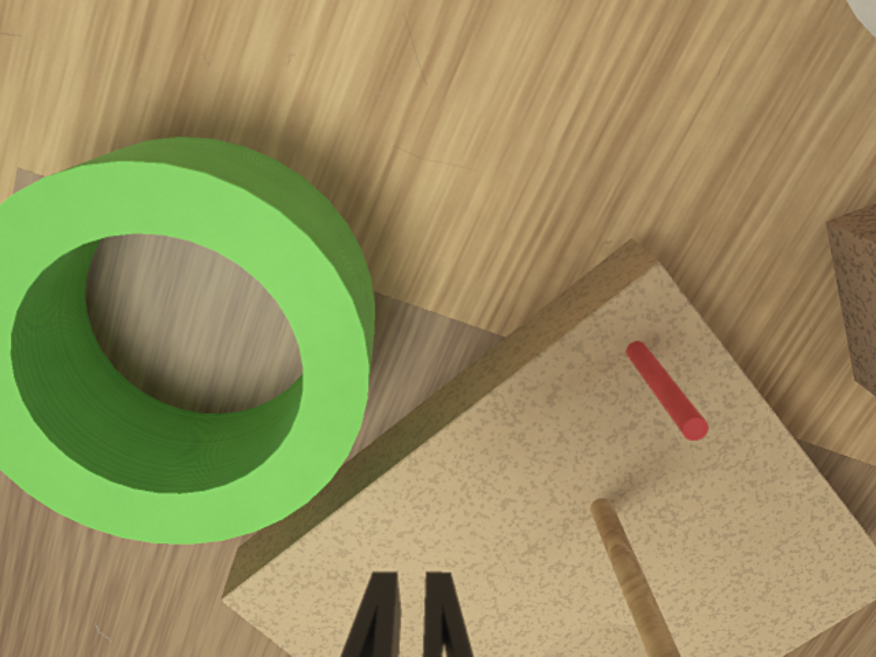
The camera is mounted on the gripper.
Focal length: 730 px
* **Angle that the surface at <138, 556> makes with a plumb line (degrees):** 90
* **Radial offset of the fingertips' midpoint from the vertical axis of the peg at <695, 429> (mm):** 69
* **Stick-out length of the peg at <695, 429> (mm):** 48
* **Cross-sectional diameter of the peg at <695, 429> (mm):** 6
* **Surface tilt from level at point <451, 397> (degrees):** 90
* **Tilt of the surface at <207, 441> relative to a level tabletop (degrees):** 90
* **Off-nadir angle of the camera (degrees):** 22
